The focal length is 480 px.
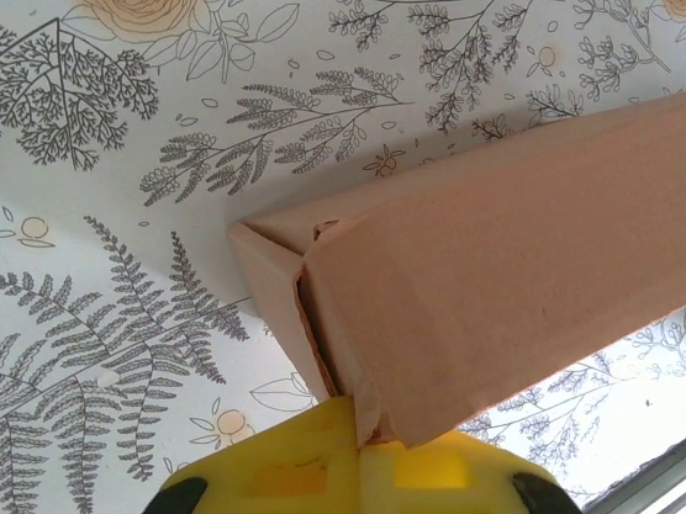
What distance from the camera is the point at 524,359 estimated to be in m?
0.08

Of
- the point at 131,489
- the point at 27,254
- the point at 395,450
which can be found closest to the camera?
the point at 395,450

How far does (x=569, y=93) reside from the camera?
224mm

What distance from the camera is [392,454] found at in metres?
0.07

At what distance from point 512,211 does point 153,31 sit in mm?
138

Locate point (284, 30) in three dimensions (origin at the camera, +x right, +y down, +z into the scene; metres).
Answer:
(-0.022, -0.084, 0.177)

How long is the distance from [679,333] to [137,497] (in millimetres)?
291

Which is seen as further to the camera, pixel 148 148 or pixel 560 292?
pixel 148 148

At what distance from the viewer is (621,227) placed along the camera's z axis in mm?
95

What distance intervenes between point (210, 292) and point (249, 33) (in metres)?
0.10

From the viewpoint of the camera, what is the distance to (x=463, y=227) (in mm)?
90

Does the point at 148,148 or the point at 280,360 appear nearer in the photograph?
the point at 148,148

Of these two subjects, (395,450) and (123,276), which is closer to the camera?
(395,450)

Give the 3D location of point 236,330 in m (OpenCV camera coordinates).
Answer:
(-0.041, 0.029, 0.187)

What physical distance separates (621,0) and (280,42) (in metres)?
0.17

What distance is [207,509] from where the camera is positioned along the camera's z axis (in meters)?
0.06

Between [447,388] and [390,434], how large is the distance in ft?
0.04

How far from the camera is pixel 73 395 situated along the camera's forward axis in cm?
17.1

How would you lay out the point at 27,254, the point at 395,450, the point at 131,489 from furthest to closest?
the point at 131,489, the point at 27,254, the point at 395,450

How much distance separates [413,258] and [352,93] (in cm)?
12.2

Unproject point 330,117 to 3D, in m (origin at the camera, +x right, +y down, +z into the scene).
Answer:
(-0.005, -0.055, 0.187)

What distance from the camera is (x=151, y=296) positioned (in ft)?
0.57

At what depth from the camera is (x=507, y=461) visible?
0.216 feet
